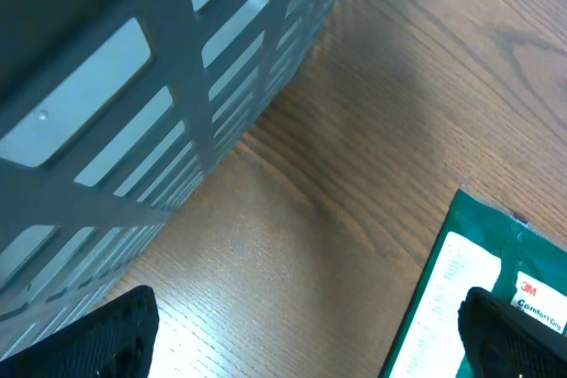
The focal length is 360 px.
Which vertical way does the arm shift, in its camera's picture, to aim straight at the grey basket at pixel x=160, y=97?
up
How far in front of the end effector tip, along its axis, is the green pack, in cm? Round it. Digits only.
18
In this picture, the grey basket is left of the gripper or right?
left
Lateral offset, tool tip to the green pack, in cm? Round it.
right 16
